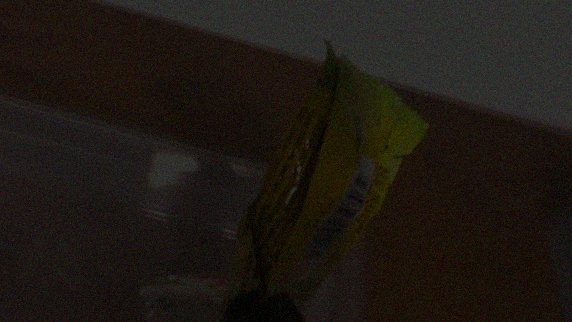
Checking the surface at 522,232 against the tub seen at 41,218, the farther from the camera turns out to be the surface at 522,232.
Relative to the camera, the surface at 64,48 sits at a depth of 39.8 cm.
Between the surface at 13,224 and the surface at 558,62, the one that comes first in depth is the surface at 13,224.
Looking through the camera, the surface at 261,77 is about 45.3 cm away.
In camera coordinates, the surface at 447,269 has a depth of 40.1 cm.
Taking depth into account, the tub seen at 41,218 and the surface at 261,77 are 25.4 cm apart.
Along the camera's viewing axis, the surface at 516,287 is 41.4 cm out.
